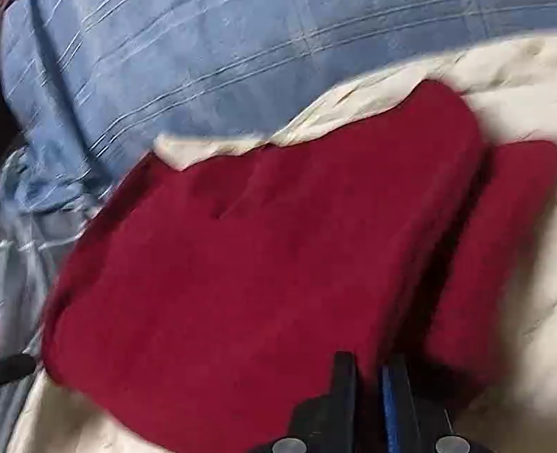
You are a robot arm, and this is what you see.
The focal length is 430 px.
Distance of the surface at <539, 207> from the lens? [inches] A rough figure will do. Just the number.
7
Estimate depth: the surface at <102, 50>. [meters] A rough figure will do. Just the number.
0.50
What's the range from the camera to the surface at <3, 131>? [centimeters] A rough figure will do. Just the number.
67
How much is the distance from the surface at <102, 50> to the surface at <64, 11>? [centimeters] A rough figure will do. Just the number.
11
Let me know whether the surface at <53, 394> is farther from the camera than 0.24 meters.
Yep
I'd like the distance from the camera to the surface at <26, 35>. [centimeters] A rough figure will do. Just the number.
56
